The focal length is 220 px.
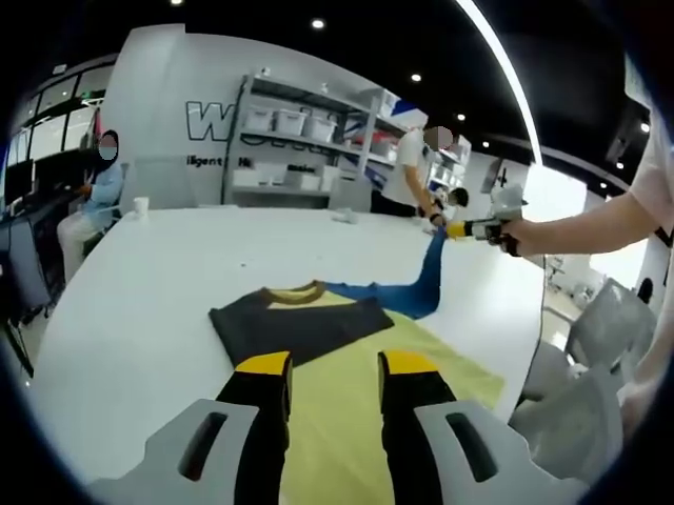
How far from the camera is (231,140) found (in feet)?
6.863

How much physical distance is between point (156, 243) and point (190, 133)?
84.88 inches

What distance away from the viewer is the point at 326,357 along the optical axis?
0.301 m

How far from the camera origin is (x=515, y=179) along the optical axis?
4.214m

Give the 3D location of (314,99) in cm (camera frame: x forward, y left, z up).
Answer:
(216.0, 31.4, 178.0)

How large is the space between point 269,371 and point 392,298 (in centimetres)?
44.2

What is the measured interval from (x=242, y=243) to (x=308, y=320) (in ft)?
1.208

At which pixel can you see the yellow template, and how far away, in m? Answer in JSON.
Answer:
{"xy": [348, 405], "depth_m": 0.229}

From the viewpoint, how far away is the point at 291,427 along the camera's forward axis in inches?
7.28

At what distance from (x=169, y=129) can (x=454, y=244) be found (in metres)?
2.852

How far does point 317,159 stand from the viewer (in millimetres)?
2890

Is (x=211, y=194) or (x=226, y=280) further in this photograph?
(x=211, y=194)

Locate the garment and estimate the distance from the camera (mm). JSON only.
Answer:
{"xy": [300, 321], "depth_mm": 357}

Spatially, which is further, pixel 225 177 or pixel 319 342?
pixel 225 177

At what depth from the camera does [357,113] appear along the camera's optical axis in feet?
8.255

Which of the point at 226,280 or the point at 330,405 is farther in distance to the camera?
the point at 226,280

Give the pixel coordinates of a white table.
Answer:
[137,305]

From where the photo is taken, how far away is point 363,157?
249.4 centimetres

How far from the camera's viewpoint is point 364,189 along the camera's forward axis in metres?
2.343

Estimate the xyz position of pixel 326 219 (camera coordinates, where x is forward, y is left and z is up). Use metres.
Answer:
(1.081, 0.070, 0.159)
